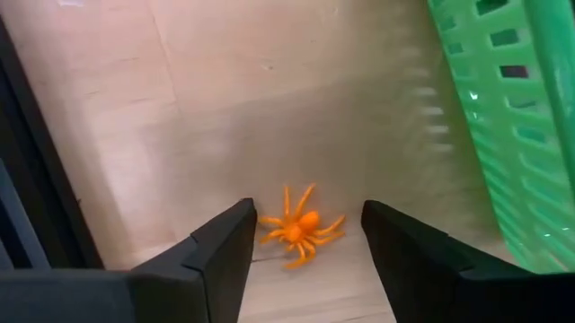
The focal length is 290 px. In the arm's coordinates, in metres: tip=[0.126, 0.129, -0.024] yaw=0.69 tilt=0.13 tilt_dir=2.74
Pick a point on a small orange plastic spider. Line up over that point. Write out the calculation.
Small orange plastic spider: pixel (299, 228)
Spot straight below the gripper: (316, 214)
Offset right in the image: about -0.005 m
Offset up in the image: about -0.002 m
Image right, in the arm's axes = (cos(yaw), sin(yaw)) = (cos(0.69), sin(0.69)) = (0.771, 0.637)
Image up, in the arm's axes = (-sin(yaw), cos(yaw)) = (-0.637, 0.771)
Move = offset right * image right + offset up * image up = -0.005 * (0.771, 0.637) + (-0.002) * (-0.637, 0.771) = (-0.003, -0.005) m
Goal = tip + move = (0.126, 0.129) + (-0.003, -0.005) = (0.123, 0.124) m
Length of the move = sqrt((-0.003)^2 + (-0.005)^2) = 0.006 m
Lined up to begin with (within 0.02 m)? 0.006 < 0.02, so yes
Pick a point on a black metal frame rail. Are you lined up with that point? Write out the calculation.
Black metal frame rail: pixel (40, 170)
Spot straight below the gripper: (316, 214)
Offset right in the image: about -0.093 m
Offset up in the image: about 0.019 m
Image right, in the arm's axes = (cos(yaw), sin(yaw)) = (cos(0.69), sin(0.69)) = (0.771, 0.637)
Image up, in the arm's axes = (-sin(yaw), cos(yaw)) = (-0.637, 0.771)
Move = offset right * image right + offset up * image up = -0.093 * (0.771, 0.637) + 0.019 * (-0.637, 0.771) = (-0.084, -0.045) m
Goal = tip + move = (0.126, 0.129) + (-0.084, -0.045) = (0.042, 0.084) m
Length of the move = sqrt((-0.084)^2 + (-0.045)^2) = 0.095 m
Lined up (within 0.02 m)? 0.095 >= 0.02, so no
